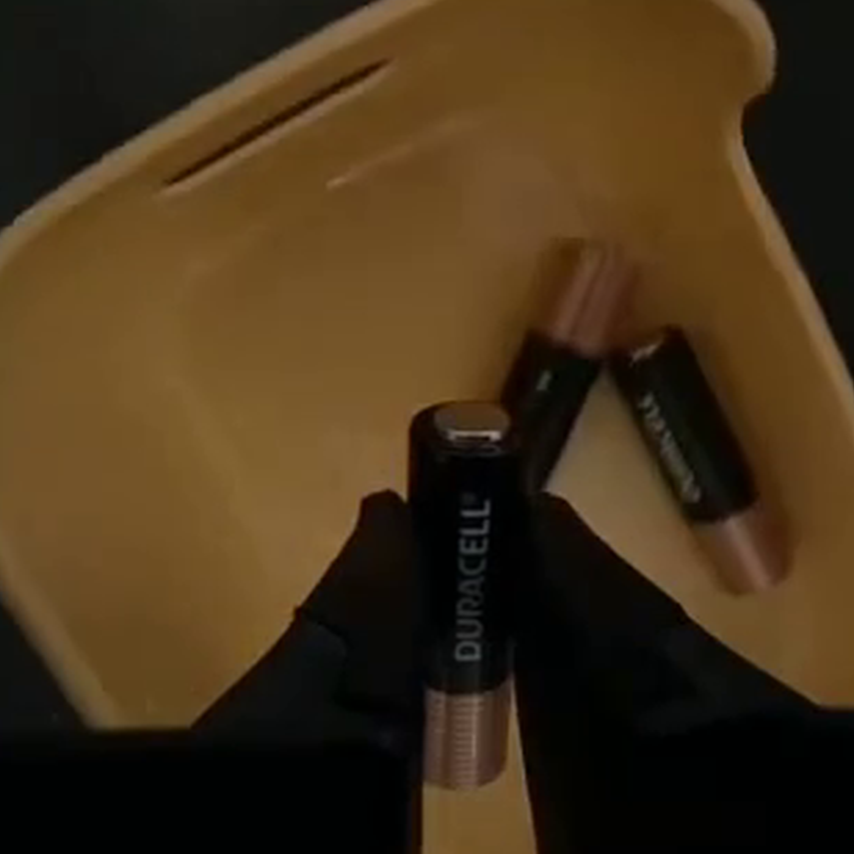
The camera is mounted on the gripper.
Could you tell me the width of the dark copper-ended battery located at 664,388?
1.4 centimeters.
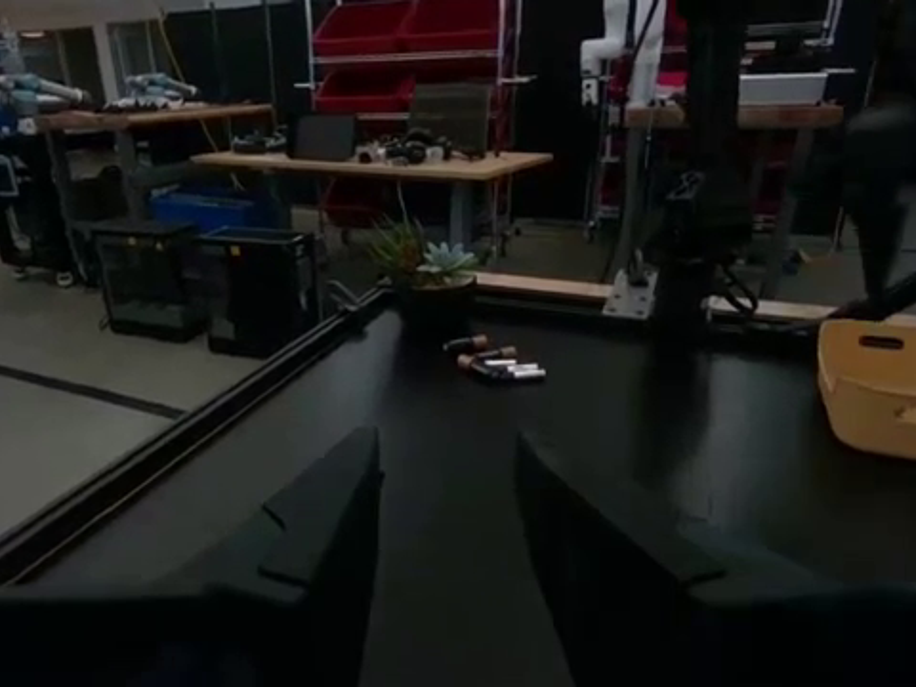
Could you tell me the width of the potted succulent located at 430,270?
10.9 centimeters.
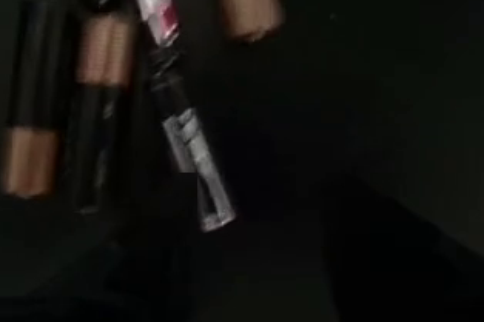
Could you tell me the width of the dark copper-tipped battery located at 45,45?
1.4 centimeters.
